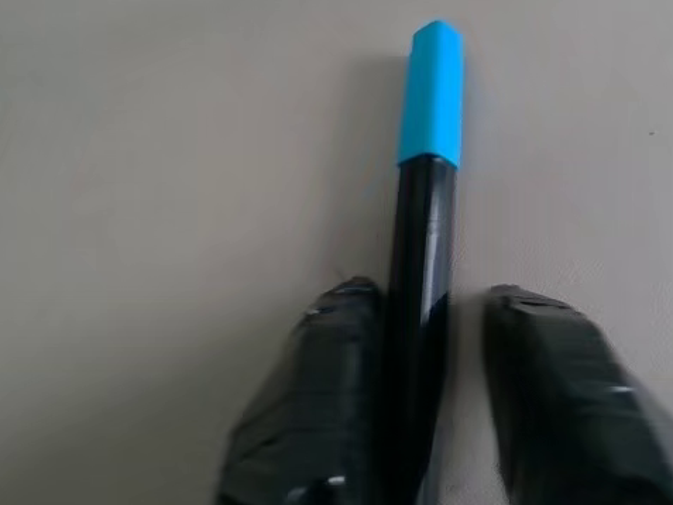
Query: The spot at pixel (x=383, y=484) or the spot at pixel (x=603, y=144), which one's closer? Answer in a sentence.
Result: In the comparison between the spot at pixel (x=603, y=144) and the spot at pixel (x=383, y=484), the closer to the camera is the spot at pixel (x=383, y=484).
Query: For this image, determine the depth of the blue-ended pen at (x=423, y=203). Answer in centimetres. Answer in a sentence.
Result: From the viewpoint of this photo, the blue-ended pen at (x=423, y=203) is 9.9 centimetres away.
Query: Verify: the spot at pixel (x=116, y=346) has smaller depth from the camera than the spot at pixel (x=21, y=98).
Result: Yep
